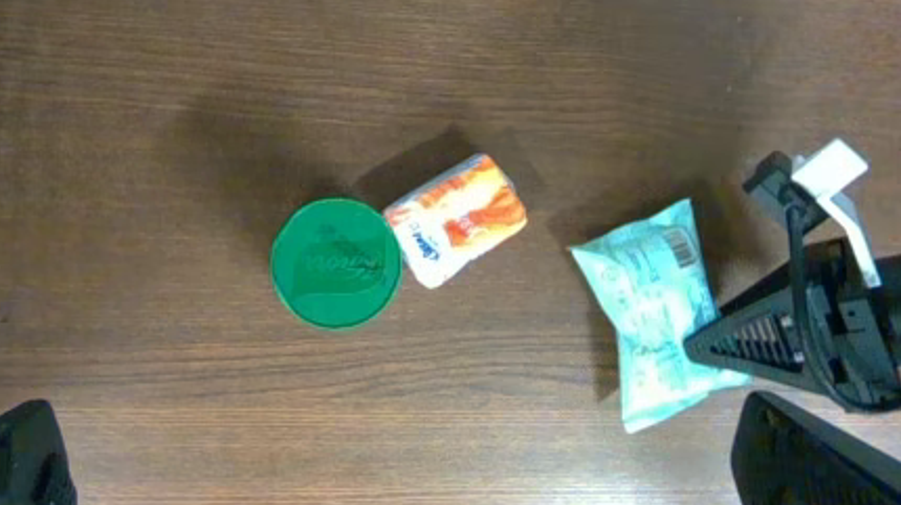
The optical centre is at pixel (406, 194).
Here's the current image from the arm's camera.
Give the 3D coordinates of the green packet relative to the camera origin, in centimetres, with the axis convention x right, y down, z forward.
Answer:
(14.5, 4.3, 41.5)
